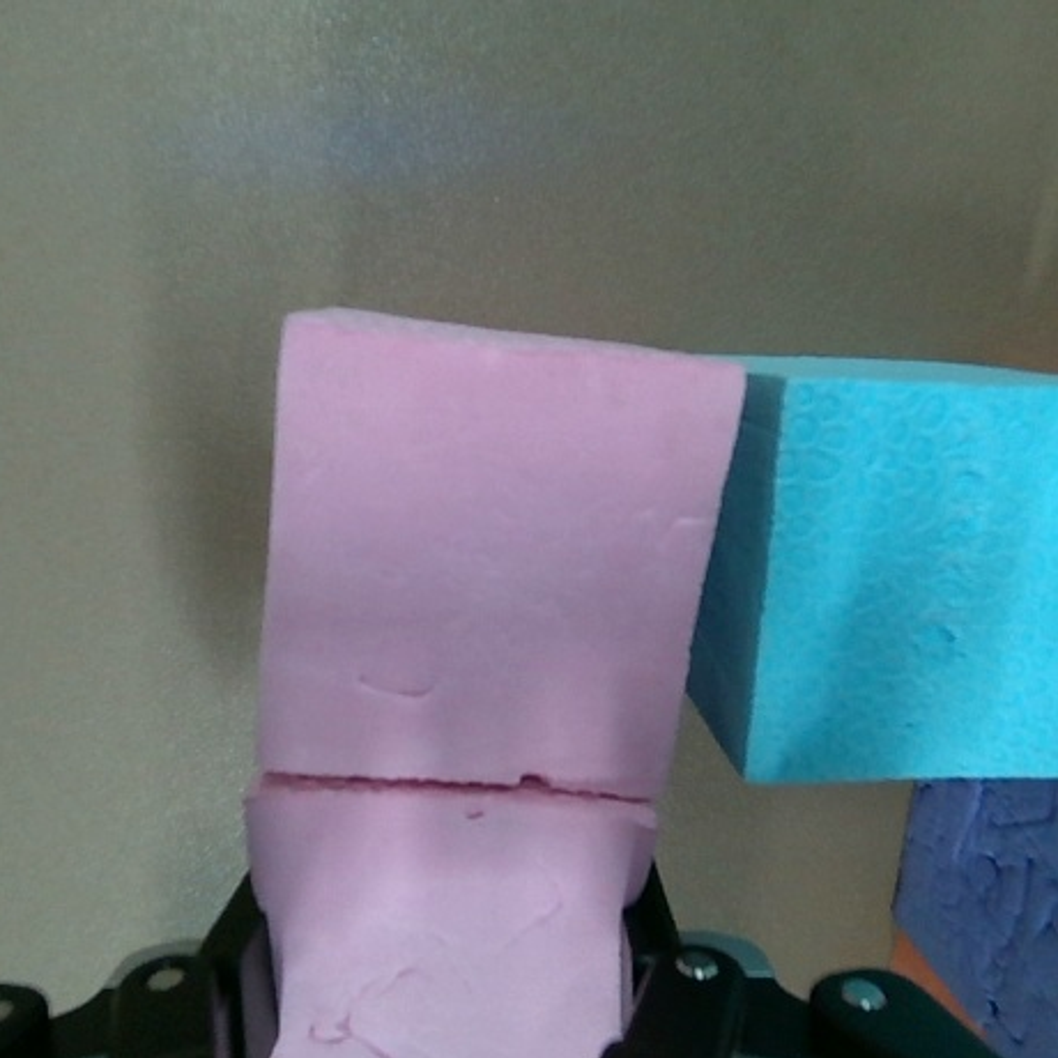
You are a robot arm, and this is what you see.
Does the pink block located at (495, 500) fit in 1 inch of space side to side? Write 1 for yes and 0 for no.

0

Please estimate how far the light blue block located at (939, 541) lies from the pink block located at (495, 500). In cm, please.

6.1 centimeters

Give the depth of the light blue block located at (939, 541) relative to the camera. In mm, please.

121 millimeters

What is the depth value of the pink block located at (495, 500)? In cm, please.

11.2 centimeters

